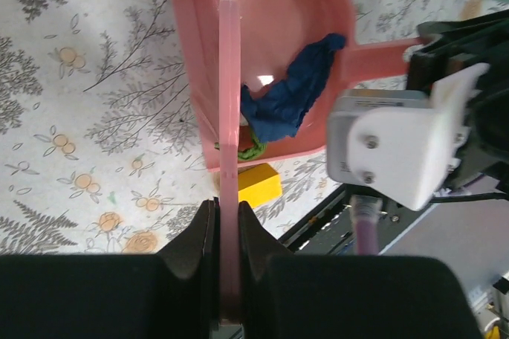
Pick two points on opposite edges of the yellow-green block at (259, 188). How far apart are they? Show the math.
Actual size ~ 3.4 cm
Edges: (250, 168), (265, 202)
Size in the image = sqrt((265 - 250)**2 + (202 - 168)**2) = 37 px
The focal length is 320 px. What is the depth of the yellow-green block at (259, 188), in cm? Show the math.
Depth = focal length * actual size / size in the image = 320 * 3.4 / 37 = 29.4 cm
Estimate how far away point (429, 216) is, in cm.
45.8
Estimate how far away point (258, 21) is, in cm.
24.9
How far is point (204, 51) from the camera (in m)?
0.23
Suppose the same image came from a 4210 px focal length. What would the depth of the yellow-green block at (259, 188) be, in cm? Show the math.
Depth = focal length * actual size / size in the image = 4210 * 3.4 / 37 = 386.9 cm
